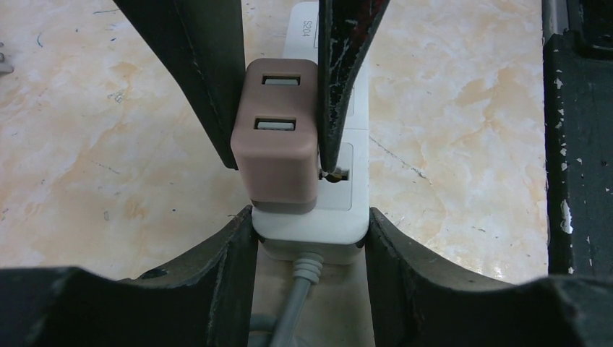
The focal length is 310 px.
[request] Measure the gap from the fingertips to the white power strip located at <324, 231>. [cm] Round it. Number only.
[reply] 3
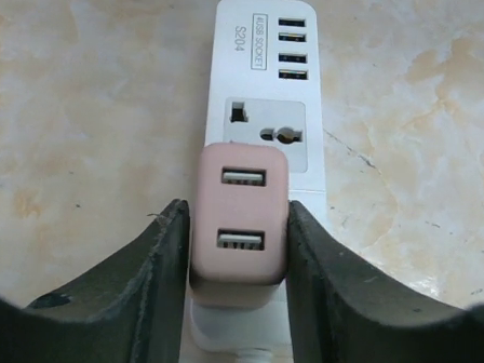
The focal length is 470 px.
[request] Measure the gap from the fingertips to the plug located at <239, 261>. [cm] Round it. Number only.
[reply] 3
